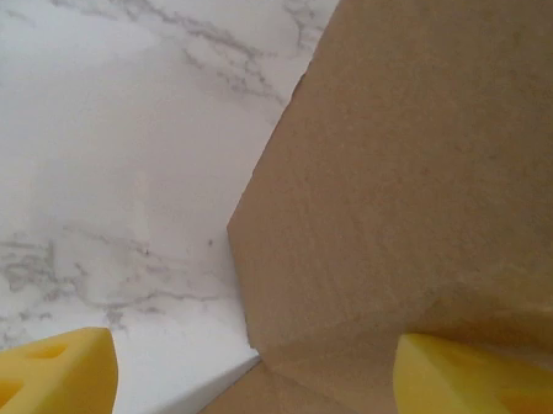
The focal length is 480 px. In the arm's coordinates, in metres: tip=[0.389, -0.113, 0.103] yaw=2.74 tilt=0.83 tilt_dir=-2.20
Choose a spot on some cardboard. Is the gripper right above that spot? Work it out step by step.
Cardboard: at (447, 186)
Spot straight below the gripper: (201, 351)
Gap right in the picture ~ 0.021 m
Gap up in the picture ~ 0.025 m
Picture right, in the arm's axes = (cos(yaw), sin(yaw)) = (cos(2.74), sin(2.74)) = (-0.920, 0.391)
Picture up, in the arm's axes = (-sin(yaw), cos(yaw)) = (-0.391, -0.920)
Move = gap right * picture right + gap up * picture up = 0.021 * (-0.920, 0.391) + 0.025 * (-0.391, -0.920) = (-0.029, -0.015) m
Target = tip + move = (0.389, -0.113) + (-0.029, -0.015) = (0.360, -0.128) m
Distance to move = sqrt((-0.029)**2 + (-0.015)**2) = 0.033 m
Lined up (within 0.02 m)? 0.033 >= 0.02, so no
